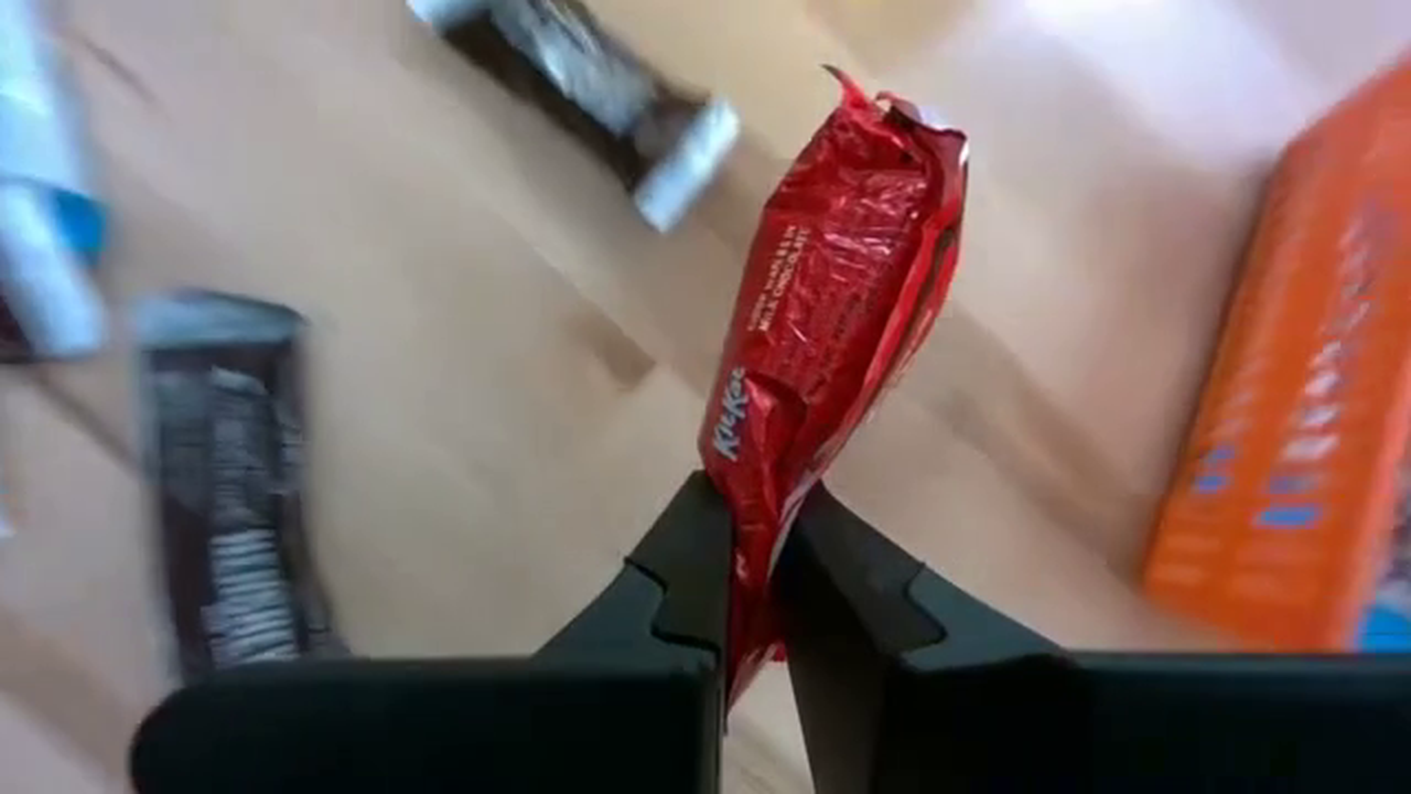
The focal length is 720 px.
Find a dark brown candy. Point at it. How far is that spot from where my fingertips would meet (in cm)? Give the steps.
Where the fingertips would meet: pixel (771, 515), depth ~ 10.9 cm
Dark brown candy: pixel (223, 389), depth ~ 13.6 cm
Ahead = object depth - fingertip depth = 13.6 - 10.9 = 2.7 cm
Right of the fingertips ~ -10.2 cm
Down from the fingertips ~ -1.9 cm
Distance = sqrt(ahead**2 + right**2 + down**2) = sqrt(2.7**2 + (-10.2)**2 + (-1.9)**2) = 10.7 cm
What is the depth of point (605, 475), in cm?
15.5
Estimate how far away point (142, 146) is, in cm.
14.6
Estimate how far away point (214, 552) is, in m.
0.132
